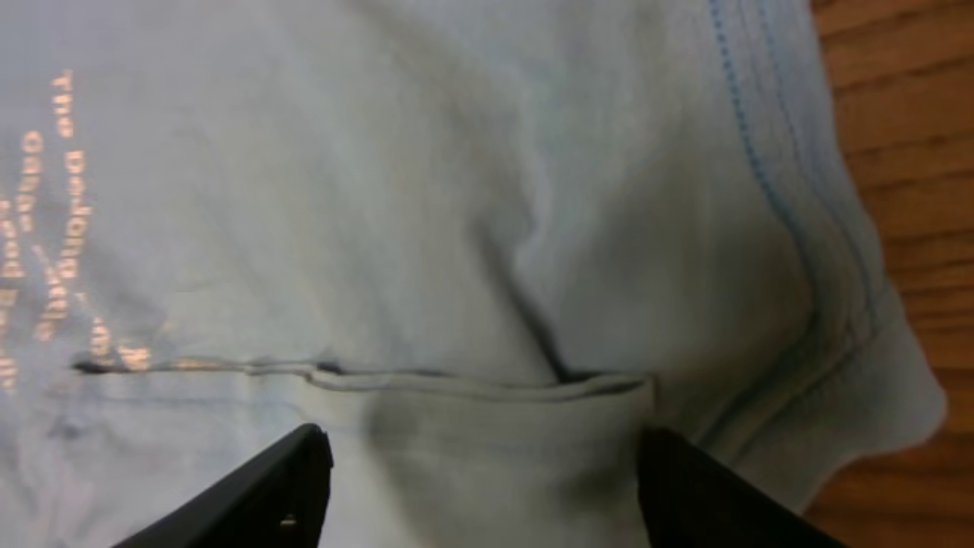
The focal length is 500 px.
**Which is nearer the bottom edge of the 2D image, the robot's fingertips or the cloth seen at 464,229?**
The robot's fingertips.

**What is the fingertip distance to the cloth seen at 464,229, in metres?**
Roughly 0.052m.

